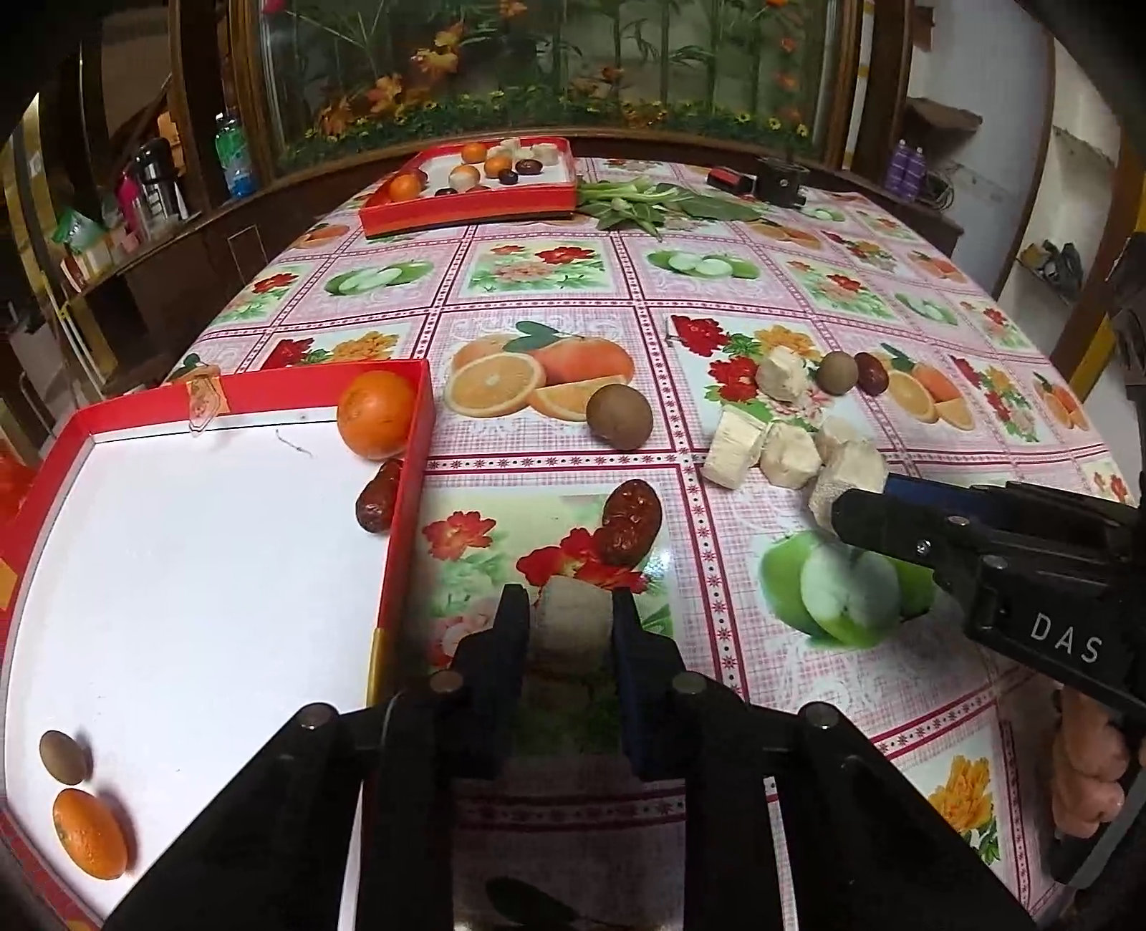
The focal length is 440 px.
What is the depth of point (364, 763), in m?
0.064
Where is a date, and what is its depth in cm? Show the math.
Pixel: (630, 521)
Edge pixels: (615, 565), (644, 482)
Size in the image = sqrt((644 - 615)^2 + (565 - 482)^2) = 88 px
Real size ≈ 2.9 cm
Distance = focal length * real size / size in the image = 440 * 2.9 / 88 = 14.5 cm
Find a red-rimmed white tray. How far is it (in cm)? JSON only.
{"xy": [197, 586], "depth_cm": 11.9}
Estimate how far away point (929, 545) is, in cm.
9.6
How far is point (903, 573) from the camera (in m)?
0.136
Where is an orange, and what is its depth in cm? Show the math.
Pixel: (495, 386)
Edge pixels: (444, 400), (543, 371)
Size in the image = sqrt((543 - 444)^2 + (400 - 371)^2) = 103 px
Real size ≈ 4.8 cm
Distance = focal length * real size / size in the image = 440 * 4.8 / 103 = 20.5 cm
